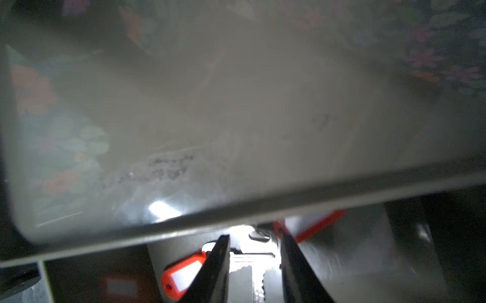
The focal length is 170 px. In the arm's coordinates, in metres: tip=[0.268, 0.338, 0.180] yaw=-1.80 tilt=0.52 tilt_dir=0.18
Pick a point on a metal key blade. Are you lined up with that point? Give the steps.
Metal key blade: pixel (259, 282)
Where the gripper would land: (257, 230)
Offset right in the picture ≈ 0.002 m
Offset up in the picture ≈ -0.034 m
Picture right, in the arm's axes = (cos(yaw), sin(yaw)) = (cos(-1.80), sin(-1.80)) = (-0.227, -0.974)
Picture up, in the arm's axes = (-sin(yaw), cos(yaw)) = (0.974, -0.227)
Move = offset right × picture right + offset up × picture up = 0.002 × (-0.227, -0.974) + (-0.034) × (0.974, -0.227) = (-0.034, 0.006) m
Target = tip + move = (0.268, 0.338) + (-0.034, 0.006) = (0.234, 0.344) m
Length of the move = √((-0.034)² + 0.006²) = 0.035 m
Lined up (within 0.02 m)? 0.035 ≥ 0.02, so no
